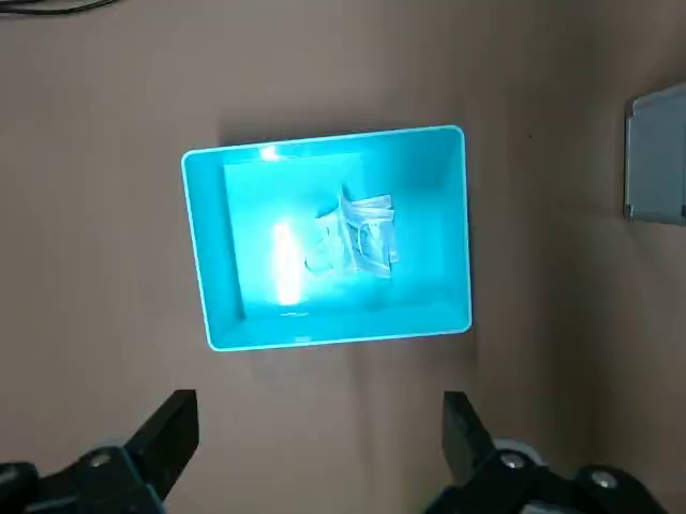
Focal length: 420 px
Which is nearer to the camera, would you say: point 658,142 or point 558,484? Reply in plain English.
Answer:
It's point 558,484.
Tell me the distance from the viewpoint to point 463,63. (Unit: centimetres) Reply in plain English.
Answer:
The depth is 54.5 centimetres.
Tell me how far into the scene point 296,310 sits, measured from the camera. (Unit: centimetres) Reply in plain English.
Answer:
Maybe 60.4 centimetres.
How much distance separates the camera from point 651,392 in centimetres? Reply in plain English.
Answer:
It's roughly 61.2 centimetres from the lens.
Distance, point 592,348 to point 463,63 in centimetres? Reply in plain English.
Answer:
approx 44.3 centimetres
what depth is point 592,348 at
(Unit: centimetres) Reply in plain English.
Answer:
The camera is 60.4 centimetres from point 592,348.
